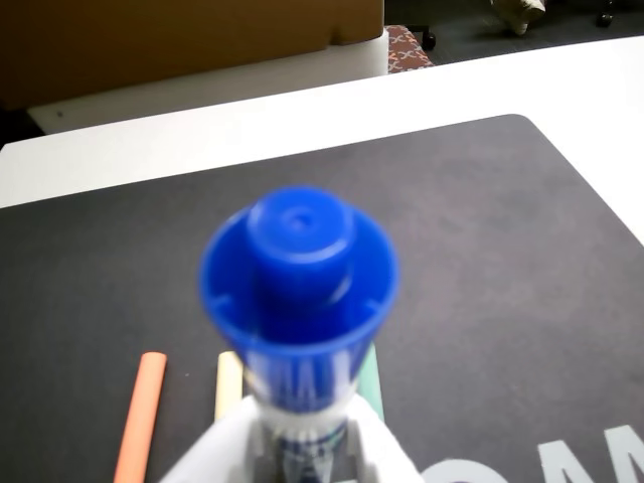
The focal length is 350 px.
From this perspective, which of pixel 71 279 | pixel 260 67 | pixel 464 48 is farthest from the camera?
pixel 464 48

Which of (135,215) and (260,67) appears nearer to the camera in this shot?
(135,215)

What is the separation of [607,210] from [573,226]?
2.2 cm

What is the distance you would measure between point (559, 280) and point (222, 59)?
339 mm

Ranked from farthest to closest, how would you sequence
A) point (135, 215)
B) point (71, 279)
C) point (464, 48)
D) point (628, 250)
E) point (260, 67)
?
point (464, 48), point (260, 67), point (135, 215), point (71, 279), point (628, 250)

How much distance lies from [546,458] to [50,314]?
21.7cm

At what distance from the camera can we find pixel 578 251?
0.523 ft

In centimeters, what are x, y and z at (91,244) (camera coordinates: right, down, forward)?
(-12.8, -0.1, 19.5)

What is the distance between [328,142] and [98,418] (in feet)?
0.618

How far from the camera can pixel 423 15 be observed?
1.866 meters

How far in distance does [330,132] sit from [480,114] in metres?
0.098

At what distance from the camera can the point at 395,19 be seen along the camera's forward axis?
1.867 meters

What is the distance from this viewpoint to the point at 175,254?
184 millimetres

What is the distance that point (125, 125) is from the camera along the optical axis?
0.874 feet

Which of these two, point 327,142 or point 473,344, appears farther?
point 327,142

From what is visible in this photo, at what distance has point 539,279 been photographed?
0.153m

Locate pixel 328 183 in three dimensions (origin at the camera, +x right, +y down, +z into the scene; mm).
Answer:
(5, -37, 204)

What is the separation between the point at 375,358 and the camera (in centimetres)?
13.2

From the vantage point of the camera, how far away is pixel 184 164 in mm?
230

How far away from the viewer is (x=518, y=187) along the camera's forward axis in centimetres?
18.6

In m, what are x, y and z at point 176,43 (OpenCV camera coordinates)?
(-0.133, -0.188, 0.324)

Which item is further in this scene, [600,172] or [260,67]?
[260,67]

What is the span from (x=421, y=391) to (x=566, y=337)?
2.44 inches
